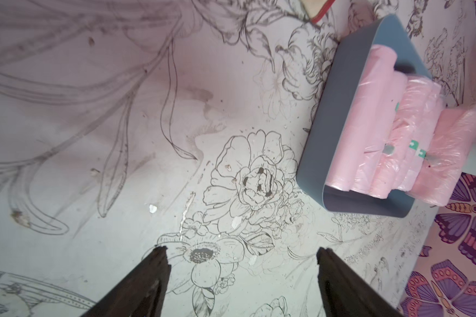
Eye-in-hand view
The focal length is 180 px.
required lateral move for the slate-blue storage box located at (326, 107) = right
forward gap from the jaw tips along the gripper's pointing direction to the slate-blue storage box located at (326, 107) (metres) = 0.13
